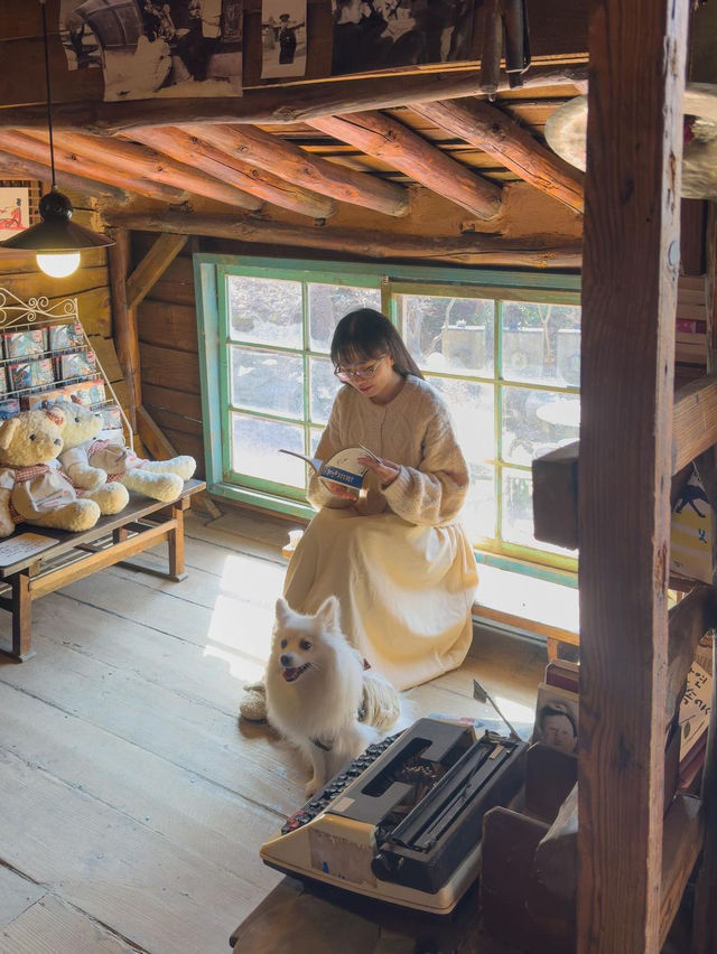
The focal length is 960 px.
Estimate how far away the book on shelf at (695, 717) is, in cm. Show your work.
Endpoints: (697, 662), (682, 760)
Actual size ≈ 19.3 cm
Size in the image = √((697 − 682)² + (760 − 662)²) = 99 px
Distance from the camera = focal length × actual size ÷ size in the image = 960 × 19.3 ÷ 99 = 187.2 cm
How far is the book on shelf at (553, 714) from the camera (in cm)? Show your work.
Endpoints: (559, 688), (553, 748)
Actual size ≈ 10.4 cm
Size in the image = √((559 − 553)² + (748 − 688)²) = 60 px
Distance from the camera = focal length × actual size ÷ size in the image = 960 × 10.4 ÷ 60 = 166.4 cm
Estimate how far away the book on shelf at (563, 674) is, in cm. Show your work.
Endpoints: (544, 676), (579, 676)
Actual size ≈ 6.2 cm
Size in the image = 579 − 544 = 35 px
Distance from the camera = focal length × actual size ÷ size in the image = 960 × 6.2 ÷ 35 = 170.1 cm
